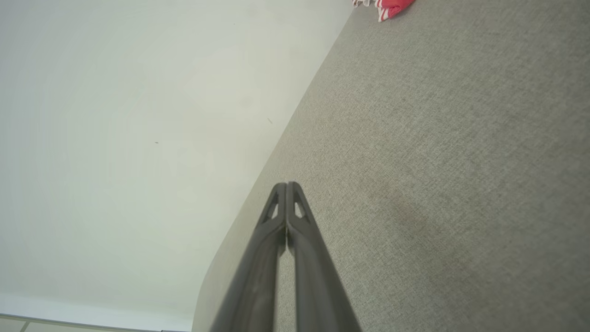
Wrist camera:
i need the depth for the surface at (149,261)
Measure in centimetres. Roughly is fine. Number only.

84

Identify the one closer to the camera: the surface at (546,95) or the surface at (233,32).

surface at (546,95)

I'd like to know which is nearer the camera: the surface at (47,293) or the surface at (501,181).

surface at (501,181)

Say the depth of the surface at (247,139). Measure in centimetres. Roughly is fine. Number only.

65

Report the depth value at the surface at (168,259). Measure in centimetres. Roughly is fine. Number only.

84

